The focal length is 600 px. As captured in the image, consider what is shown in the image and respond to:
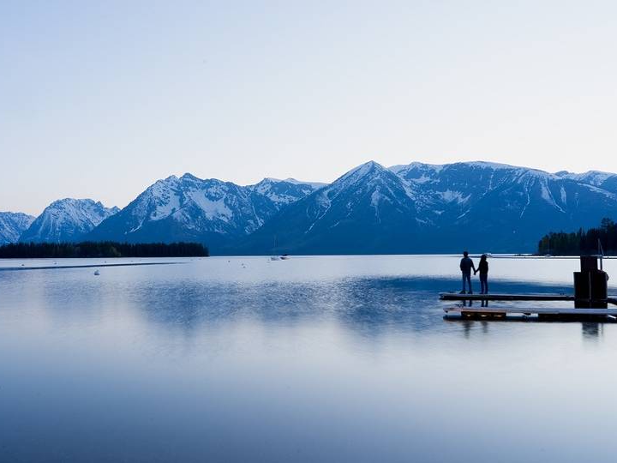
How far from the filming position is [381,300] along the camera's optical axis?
49767 millimetres

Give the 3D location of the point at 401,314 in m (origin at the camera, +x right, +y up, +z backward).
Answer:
(5.97, -5.30, -38.27)

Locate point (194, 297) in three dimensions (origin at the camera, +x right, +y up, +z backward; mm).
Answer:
(-10233, -5957, -53624)

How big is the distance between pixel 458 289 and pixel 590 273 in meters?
24.6

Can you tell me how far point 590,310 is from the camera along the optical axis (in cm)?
3692

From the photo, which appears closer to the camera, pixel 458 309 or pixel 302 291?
pixel 458 309

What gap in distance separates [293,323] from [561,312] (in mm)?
16754

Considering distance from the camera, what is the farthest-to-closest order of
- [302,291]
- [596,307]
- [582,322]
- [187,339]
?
[302,291], [596,307], [582,322], [187,339]

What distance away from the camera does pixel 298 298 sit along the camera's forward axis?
172 feet

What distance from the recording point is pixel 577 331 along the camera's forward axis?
101 ft

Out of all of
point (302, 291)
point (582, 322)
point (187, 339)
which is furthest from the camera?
point (302, 291)

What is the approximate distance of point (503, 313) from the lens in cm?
3719

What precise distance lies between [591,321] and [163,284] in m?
55.1

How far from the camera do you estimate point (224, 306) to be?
44.8 metres

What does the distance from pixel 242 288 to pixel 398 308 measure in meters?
30.1

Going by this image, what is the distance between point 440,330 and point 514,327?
16.6 ft

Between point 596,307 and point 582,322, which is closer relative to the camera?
point 582,322

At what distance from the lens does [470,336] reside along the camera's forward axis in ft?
93.9

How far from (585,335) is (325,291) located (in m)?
36.5

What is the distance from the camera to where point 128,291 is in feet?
210

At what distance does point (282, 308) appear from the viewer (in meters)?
43.1

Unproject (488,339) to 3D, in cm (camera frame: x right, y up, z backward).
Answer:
(850, -506, -2803)

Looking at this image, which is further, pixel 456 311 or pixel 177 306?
pixel 177 306
